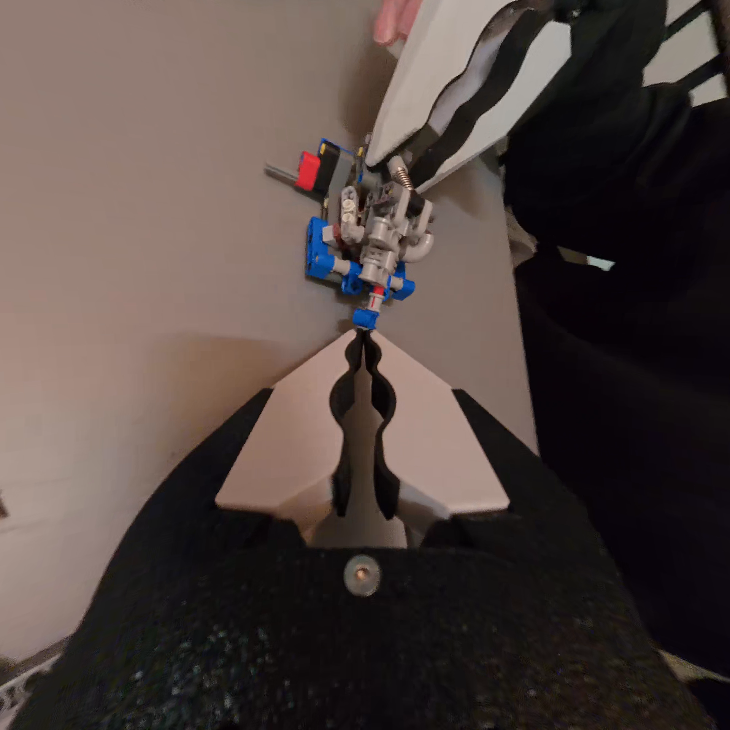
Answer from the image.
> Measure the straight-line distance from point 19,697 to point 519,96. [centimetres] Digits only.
27.5
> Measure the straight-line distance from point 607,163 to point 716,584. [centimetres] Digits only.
33.8
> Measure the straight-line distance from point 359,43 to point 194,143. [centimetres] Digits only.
16.9
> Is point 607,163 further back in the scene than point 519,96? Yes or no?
Yes
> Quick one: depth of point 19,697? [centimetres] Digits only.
7.6
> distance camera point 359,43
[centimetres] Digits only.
21.5
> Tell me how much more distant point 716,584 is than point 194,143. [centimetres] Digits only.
6.1
